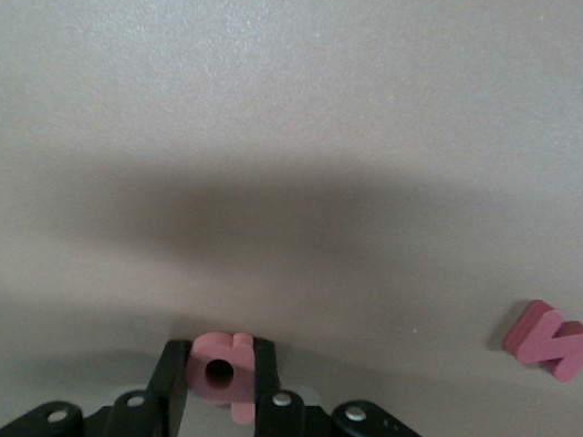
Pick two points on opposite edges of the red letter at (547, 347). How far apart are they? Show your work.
Physical size ≈ 1.8 cm
Edges: (538, 364), (563, 318)
Size in the image = √((563 − 538)² + (364 − 318)²) = 52 px
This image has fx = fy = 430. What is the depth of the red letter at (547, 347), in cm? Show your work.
Depth = focal length × physical size ÷ size in the image = 430 × 1.8 ÷ 52 = 14.9 cm
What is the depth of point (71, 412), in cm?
11.1
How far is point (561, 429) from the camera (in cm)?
16.4
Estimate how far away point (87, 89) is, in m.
0.135
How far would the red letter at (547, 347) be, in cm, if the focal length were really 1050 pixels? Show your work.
Depth = focal length × physical size ÷ size in the image = 1050 × 1.8 ÷ 52 = 36.3 cm
